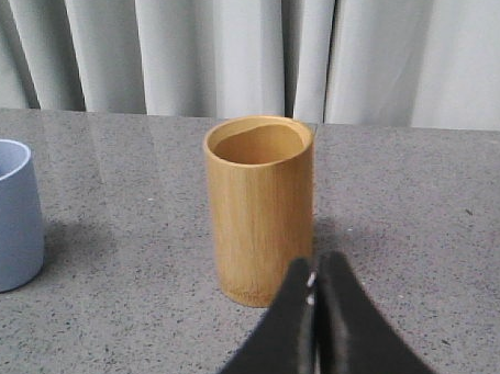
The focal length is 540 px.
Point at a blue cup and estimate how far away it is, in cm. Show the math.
Pixel: (3, 211)
Endpoints: (4, 139), (4, 291)
Apparent size = 291 - 139 = 152 px
Real size ≈ 12.0 cm
Distance from the camera = focal length × real size / apparent size = 540 × 12.0 / 152 = 42.6 cm
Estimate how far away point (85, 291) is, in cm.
43.5
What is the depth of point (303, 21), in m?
0.66
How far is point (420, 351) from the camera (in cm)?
38.6
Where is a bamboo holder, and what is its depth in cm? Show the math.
Pixel: (257, 155)
Endpoints: (258, 116), (258, 306)
Apparent size = 306 - 116 = 190 px
Real size ≈ 14.7 cm
Distance from the camera = focal length × real size / apparent size = 540 × 14.7 / 190 = 41.8 cm
